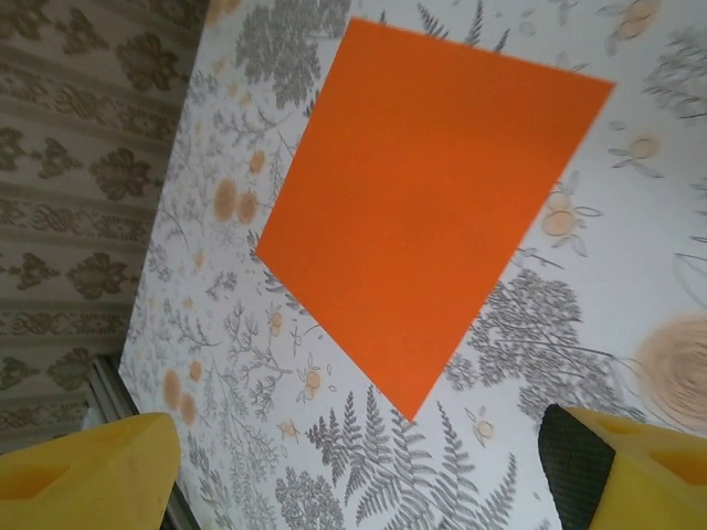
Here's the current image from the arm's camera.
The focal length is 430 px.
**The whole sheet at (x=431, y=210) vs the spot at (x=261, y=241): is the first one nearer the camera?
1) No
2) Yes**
2)

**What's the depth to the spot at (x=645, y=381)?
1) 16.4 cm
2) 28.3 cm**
1)

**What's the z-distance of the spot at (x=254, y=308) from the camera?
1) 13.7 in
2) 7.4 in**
1)

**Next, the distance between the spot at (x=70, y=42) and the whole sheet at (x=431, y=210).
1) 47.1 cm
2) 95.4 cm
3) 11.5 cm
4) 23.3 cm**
1)

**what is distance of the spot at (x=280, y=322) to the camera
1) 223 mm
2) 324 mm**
2)

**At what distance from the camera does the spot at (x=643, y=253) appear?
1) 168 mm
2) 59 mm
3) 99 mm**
1)

